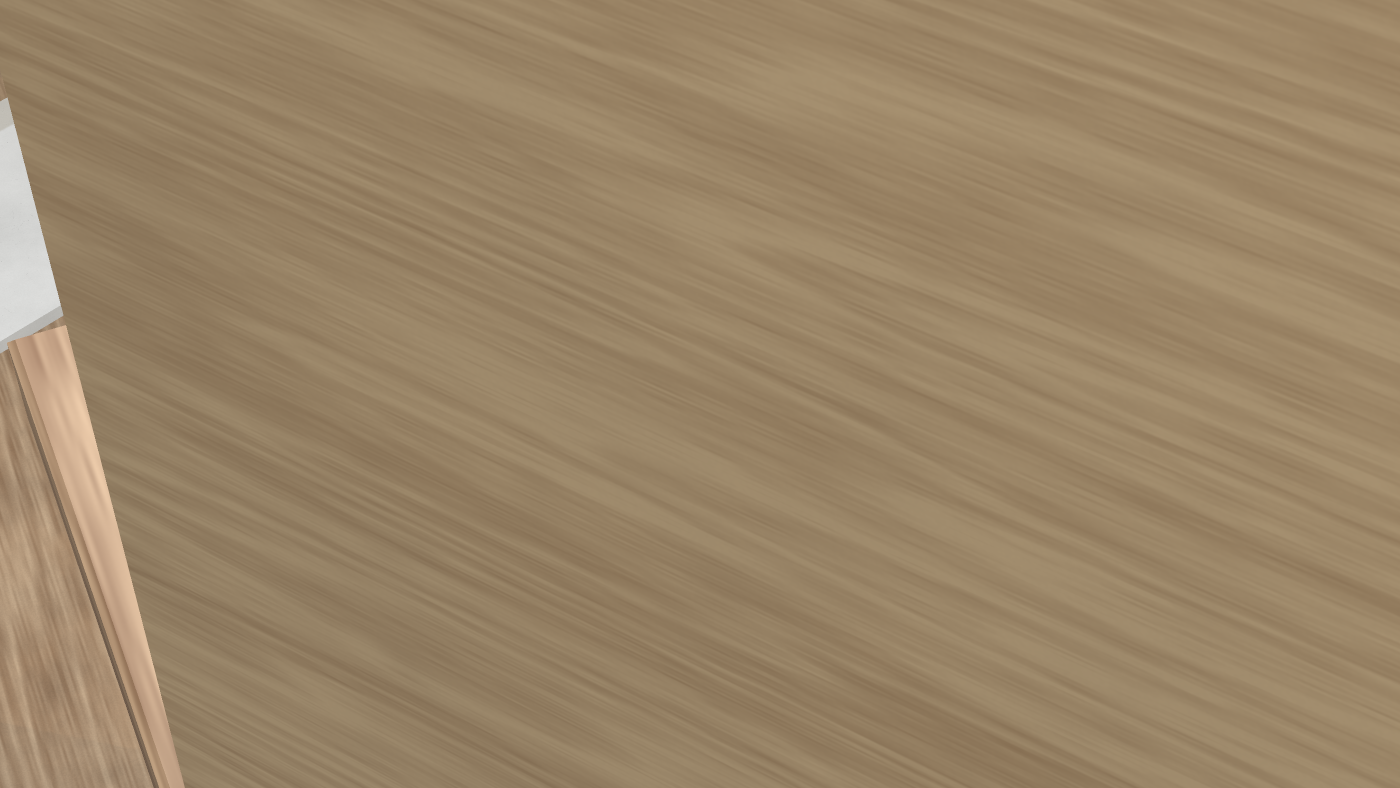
Query: I need to know: is pixel (169,464) nearer the camera than pixel (599,46) is? Answer in JSON.
Result: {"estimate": false}
Query: What's the depth of pixel (1035,782) in this frame in inches? Answer in JSON.
Result: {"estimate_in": 15.7}
Query: From the camera, how far is pixel (219,482) in inches? Answer in JSON.
Result: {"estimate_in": 18.8}
Query: Range to pixel (842,313) in inches? Answer in JSON.
Result: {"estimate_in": 14.2}
